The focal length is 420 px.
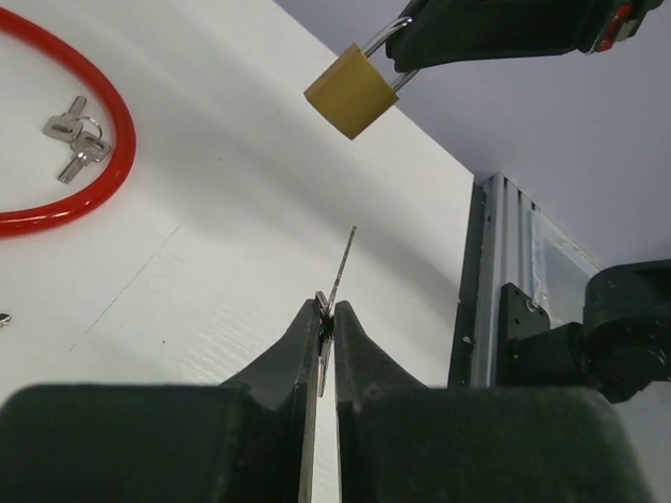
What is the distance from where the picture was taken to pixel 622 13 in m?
0.165

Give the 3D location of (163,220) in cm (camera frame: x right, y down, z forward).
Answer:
(-11.0, -2.0, 26.4)

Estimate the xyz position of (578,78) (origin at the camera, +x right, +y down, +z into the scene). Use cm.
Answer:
(29.2, -20.8, 49.4)

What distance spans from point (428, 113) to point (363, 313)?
365 mm

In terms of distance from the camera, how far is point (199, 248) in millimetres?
269

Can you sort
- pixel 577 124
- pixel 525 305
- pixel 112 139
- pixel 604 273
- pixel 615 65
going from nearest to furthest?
pixel 112 139 < pixel 604 273 < pixel 525 305 < pixel 615 65 < pixel 577 124

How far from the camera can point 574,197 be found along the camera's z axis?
59.6cm

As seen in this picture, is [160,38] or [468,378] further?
[468,378]

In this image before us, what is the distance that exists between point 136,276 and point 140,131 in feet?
0.366

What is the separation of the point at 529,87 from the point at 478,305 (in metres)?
0.288

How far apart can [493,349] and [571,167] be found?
32.6 cm

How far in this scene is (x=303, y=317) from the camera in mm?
125

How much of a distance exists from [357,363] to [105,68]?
0.311 m

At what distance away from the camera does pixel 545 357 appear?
35.2cm

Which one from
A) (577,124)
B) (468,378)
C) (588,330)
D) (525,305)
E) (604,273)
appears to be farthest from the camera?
(577,124)

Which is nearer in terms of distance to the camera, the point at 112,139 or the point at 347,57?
the point at 347,57

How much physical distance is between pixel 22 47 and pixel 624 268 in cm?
46.6

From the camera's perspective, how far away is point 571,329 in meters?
0.345

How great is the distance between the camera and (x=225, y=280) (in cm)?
26.8

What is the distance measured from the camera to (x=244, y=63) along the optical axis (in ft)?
1.277

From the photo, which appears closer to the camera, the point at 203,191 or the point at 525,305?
the point at 203,191

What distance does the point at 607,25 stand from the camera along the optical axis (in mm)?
167

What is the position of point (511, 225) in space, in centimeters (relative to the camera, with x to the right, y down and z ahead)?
(23.1, -3.4, 54.0)
